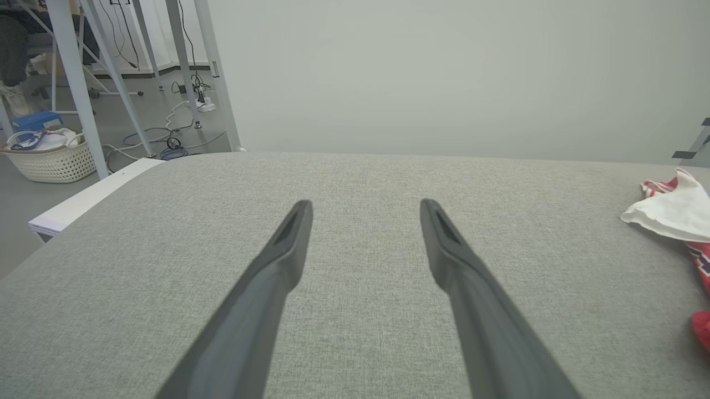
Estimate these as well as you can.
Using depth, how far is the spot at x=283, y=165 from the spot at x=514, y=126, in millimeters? Around 557 mm.
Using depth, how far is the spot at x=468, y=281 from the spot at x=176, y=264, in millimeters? Around 260 mm.
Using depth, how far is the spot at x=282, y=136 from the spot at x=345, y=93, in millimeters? Around 199 mm.
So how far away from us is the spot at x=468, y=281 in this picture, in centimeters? Around 7.0 cm.
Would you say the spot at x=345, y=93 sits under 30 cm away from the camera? No.
